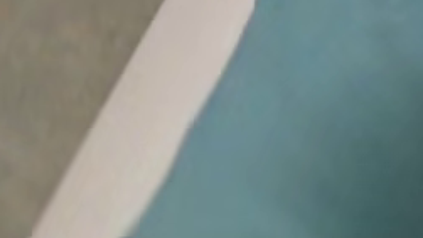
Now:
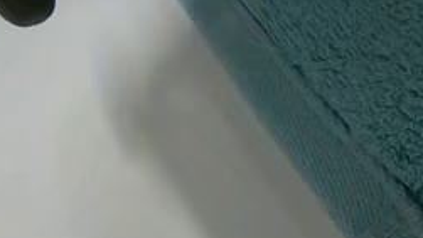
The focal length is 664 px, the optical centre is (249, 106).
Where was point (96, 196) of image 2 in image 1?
out of view
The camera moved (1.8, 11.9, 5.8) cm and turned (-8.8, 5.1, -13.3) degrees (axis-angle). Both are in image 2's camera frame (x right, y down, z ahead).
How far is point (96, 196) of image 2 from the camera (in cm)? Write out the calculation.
Same point in image 1: out of view, so can't triangulate
Depth by eye ≈ 19.5 cm
